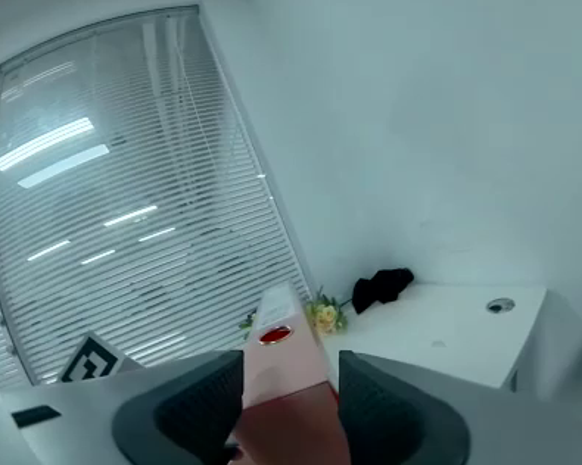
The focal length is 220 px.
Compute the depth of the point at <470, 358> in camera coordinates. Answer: Looks like 29.5 centimeters.
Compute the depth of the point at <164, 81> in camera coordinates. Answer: Looks like 75.7 centimeters.
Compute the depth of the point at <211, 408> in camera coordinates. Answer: Looks like 7.7 centimeters.
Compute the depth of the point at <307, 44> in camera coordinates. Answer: Looks like 74.4 centimeters.
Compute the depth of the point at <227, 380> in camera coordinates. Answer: Looks like 8.9 centimeters.
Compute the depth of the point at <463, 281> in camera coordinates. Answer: Looks like 54.2 centimeters.
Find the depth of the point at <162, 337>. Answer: 61.8 centimeters, roughly.
